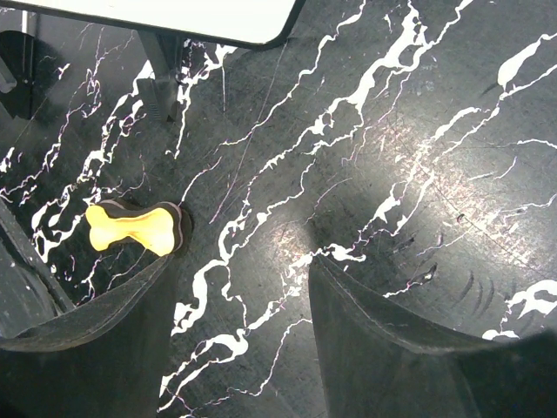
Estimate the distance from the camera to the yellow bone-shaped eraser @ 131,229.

255 millimeters

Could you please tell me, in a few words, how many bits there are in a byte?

Eight bits

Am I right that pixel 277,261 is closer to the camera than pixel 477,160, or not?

Nope

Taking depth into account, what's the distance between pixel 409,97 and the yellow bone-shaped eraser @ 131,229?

197 millimeters

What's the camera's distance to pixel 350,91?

238 millimeters

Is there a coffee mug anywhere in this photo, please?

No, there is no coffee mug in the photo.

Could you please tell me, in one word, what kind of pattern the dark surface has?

Marbled

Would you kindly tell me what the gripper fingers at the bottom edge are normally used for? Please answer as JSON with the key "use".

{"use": "grasping and holding objects"}

